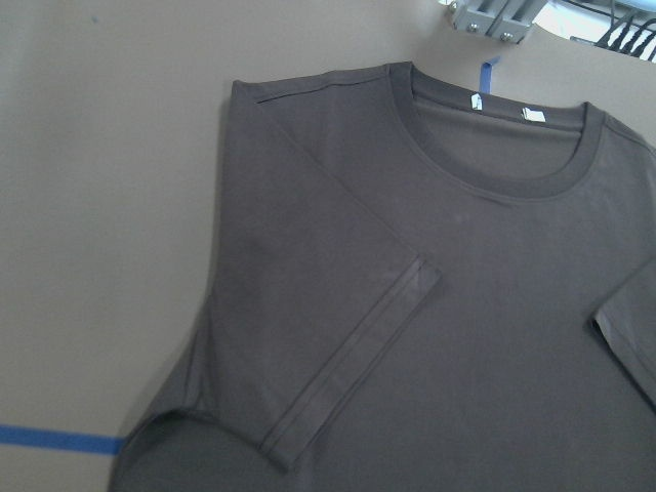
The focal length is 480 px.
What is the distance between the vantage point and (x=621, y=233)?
0.398 metres

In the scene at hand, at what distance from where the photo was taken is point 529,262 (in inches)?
14.61

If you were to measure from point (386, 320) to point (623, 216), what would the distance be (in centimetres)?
23.6

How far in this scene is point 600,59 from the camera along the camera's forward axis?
1.522 feet

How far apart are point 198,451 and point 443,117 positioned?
31.4cm

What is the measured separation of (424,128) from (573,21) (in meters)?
0.386

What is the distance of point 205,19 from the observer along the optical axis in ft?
1.273

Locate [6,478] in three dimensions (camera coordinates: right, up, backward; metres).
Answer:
(-0.178, -0.127, -0.261)

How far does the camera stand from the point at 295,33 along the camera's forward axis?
1.319ft

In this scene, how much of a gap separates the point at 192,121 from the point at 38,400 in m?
0.211

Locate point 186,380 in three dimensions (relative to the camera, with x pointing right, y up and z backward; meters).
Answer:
(-0.087, -0.081, -0.291)

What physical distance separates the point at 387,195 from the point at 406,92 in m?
0.099

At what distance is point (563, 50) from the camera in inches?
18.01

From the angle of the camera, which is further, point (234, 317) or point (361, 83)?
point (361, 83)

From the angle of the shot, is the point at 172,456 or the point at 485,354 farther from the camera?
the point at 485,354

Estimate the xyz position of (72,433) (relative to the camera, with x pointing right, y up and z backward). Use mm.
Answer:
(-148, -106, -274)

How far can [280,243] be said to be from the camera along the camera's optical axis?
1.101 feet

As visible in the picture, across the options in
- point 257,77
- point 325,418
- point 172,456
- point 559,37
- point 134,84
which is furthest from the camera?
point 559,37

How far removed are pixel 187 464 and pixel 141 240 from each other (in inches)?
5.68

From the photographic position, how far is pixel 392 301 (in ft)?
1.104

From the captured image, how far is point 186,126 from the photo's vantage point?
353mm

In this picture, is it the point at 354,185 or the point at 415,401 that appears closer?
the point at 415,401

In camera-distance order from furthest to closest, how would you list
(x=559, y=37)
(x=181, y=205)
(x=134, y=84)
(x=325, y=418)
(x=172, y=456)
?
(x=559, y=37)
(x=134, y=84)
(x=181, y=205)
(x=325, y=418)
(x=172, y=456)
